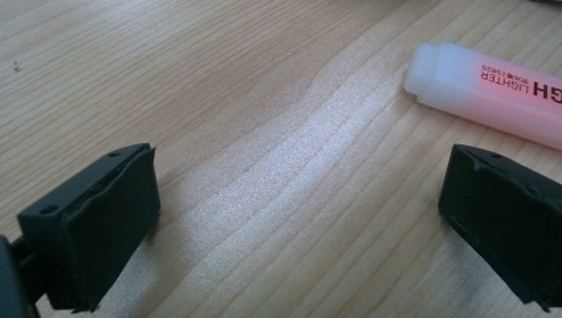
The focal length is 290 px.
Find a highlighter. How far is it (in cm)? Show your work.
Position in the image: (489, 90)
Endpoints: (480, 122), (500, 59)
Apparent size = √((500 - 480)² + (122 - 59)²) = 66 px
Actual size ≈ 2.4 cm
Distance = focal length × actual size / apparent size = 290 × 2.4 / 66 = 10.5 cm
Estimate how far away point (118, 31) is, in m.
0.125
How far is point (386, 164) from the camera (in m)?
0.102
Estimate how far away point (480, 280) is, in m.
0.088
